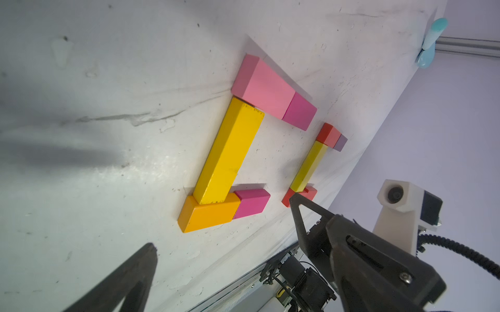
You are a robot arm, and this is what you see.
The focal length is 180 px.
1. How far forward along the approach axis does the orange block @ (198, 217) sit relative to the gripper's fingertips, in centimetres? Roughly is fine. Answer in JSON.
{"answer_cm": 6}
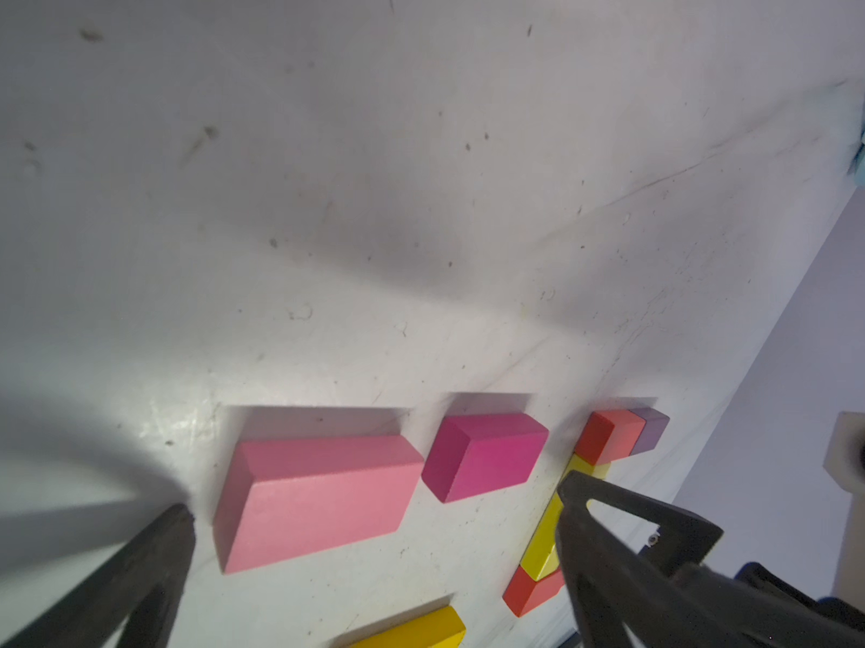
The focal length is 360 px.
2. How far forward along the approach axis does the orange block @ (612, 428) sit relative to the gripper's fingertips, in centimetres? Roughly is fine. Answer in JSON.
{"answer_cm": 11}
